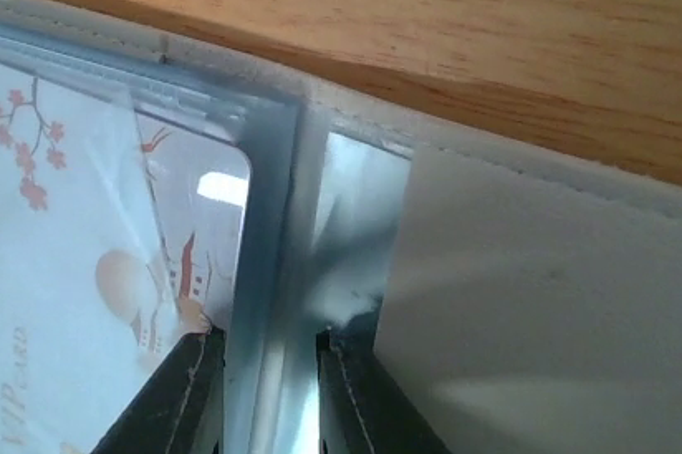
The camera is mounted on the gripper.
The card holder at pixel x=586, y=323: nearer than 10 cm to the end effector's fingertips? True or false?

True.

